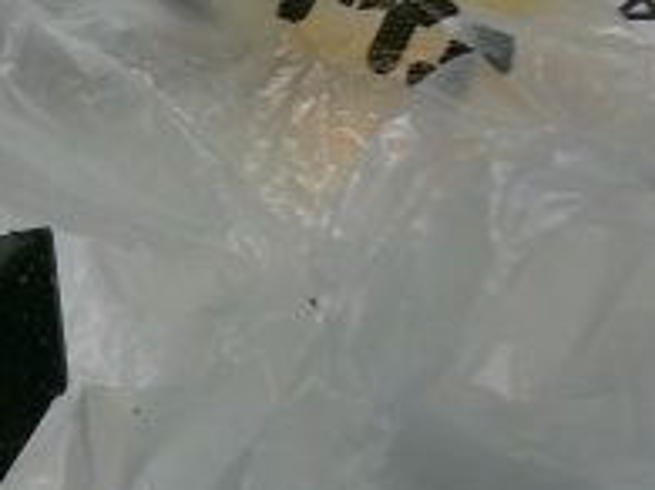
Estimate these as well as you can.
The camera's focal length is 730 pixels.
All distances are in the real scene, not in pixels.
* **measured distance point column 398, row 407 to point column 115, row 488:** 61 mm
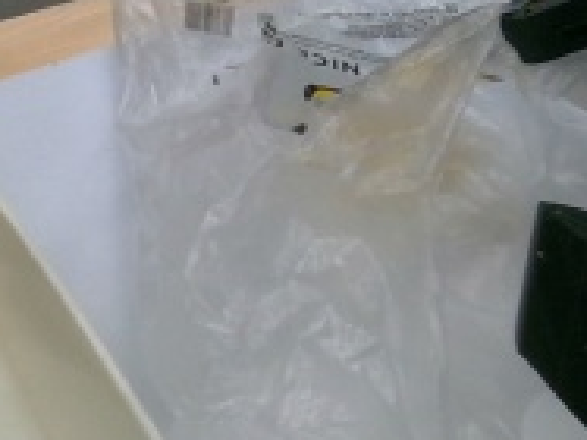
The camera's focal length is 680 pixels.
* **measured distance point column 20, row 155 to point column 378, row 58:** 249 mm
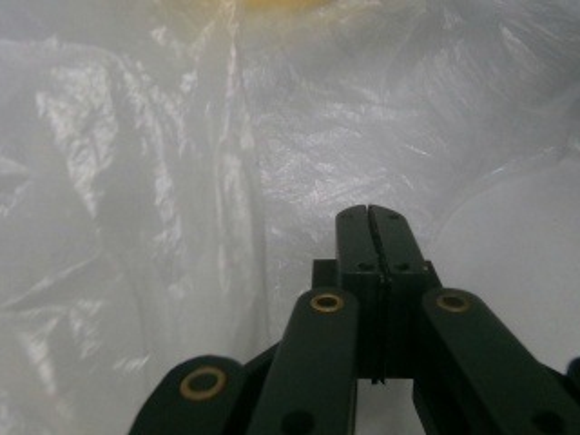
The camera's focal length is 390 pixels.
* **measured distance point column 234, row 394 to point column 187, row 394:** 7 mm
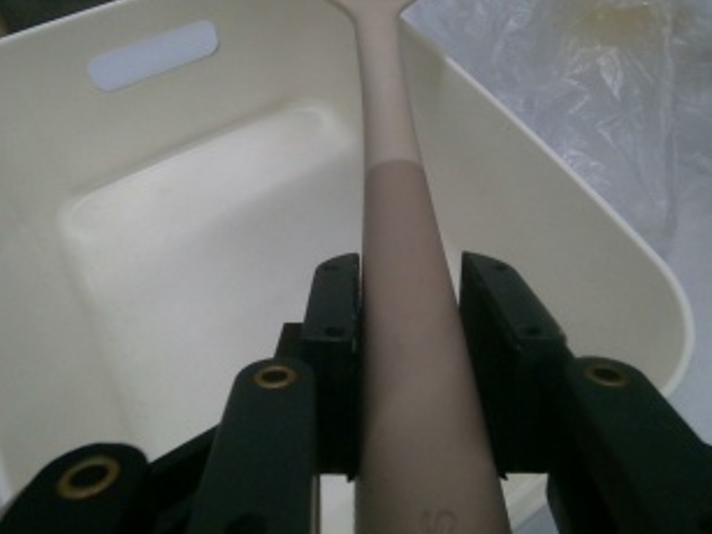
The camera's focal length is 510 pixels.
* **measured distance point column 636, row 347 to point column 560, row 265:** 43 mm
